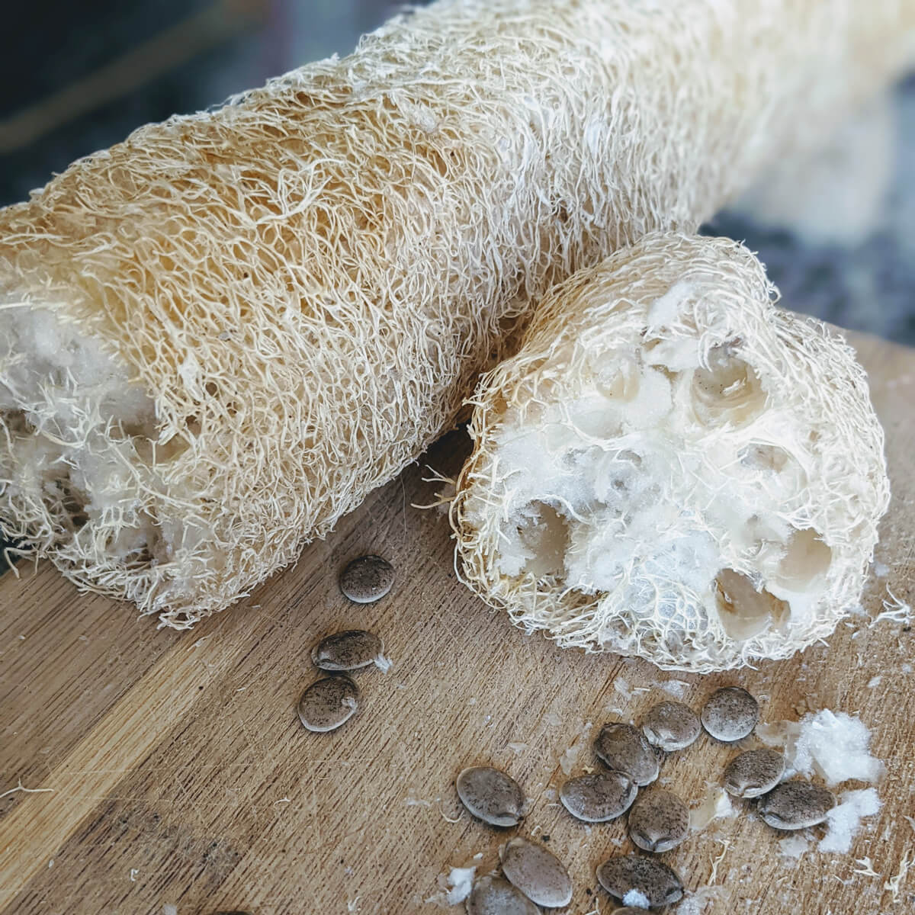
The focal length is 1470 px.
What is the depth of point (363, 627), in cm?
23.5
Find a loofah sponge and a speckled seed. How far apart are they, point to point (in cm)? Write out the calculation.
Loofah sponge: pixel (674, 467), depth ≈ 21.3 cm
Speckled seed: pixel (640, 879), depth ≈ 20.1 cm
Offset in the image plane ≈ 5.7 cm
Depth offset = 21.3 - 20.1 = 1.2 cm
Straight-line distance = √(offset in the image plane² + depth offset²) = √(5.7² + 1.2²) = 5.8 cm
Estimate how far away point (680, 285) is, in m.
0.210
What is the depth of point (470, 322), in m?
0.245
